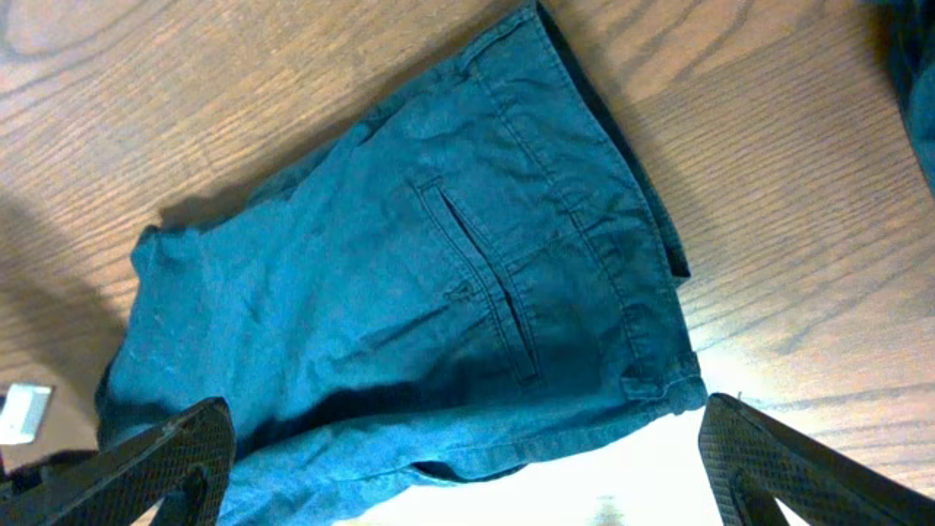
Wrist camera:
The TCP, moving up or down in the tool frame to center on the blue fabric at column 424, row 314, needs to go 102 mm down.
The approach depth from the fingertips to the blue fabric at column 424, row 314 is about 216 mm.
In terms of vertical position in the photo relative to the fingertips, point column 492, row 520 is further down.
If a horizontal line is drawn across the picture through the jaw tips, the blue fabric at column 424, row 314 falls above it.
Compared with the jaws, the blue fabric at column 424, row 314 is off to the left.
